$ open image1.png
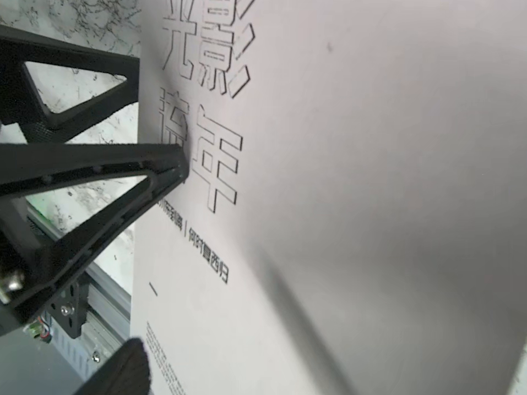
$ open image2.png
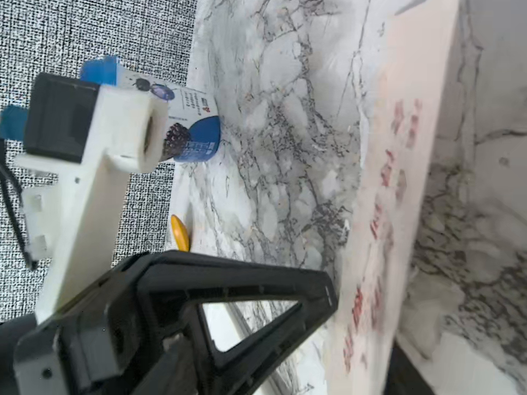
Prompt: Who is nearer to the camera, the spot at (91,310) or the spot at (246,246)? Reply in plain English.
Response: The spot at (91,310), I think.

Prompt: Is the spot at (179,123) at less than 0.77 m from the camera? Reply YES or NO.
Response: YES.

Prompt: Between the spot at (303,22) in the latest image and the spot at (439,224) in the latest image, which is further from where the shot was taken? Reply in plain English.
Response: Probably the spot at (303,22) in the latest image.

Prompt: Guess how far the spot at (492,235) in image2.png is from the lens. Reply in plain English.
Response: Roughly 0.107 m from the viewpoint.

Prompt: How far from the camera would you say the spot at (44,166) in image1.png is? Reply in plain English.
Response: The camera is 0.126 m from the spot at (44,166) in image1.png.

